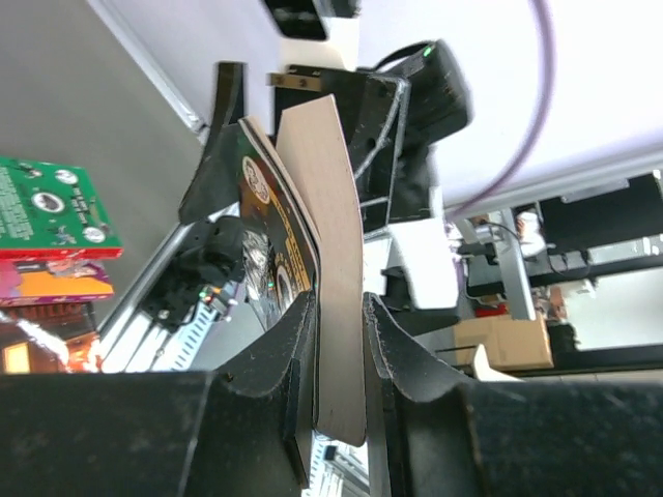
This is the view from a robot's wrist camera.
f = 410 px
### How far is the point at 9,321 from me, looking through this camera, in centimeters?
The point at 9,321 sits about 37.8 centimeters away.

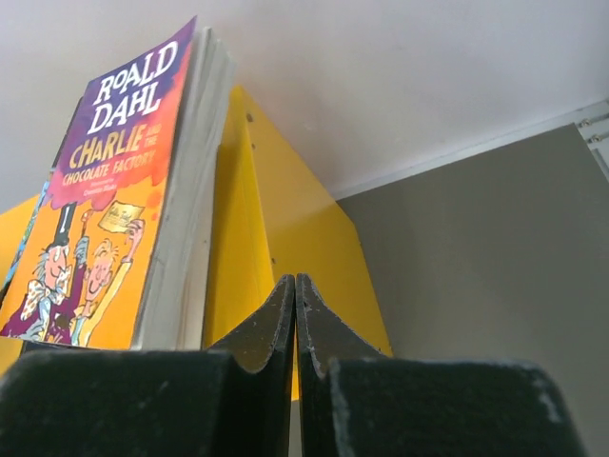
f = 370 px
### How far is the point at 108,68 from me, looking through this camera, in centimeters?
The point at 108,68 sits about 38.6 centimeters away.

